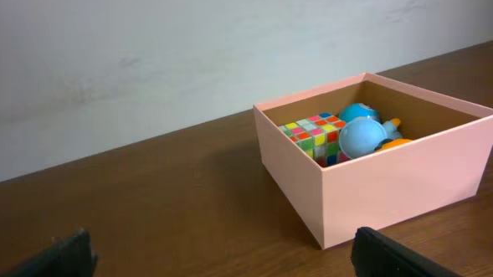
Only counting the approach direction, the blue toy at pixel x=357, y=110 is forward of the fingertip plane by 30 cm.
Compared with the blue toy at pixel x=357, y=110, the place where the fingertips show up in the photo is lower.
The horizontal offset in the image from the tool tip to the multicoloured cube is 12 cm right.
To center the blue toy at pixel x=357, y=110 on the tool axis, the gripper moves 19 cm right and 5 cm down.
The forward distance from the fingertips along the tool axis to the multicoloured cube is 28 cm.
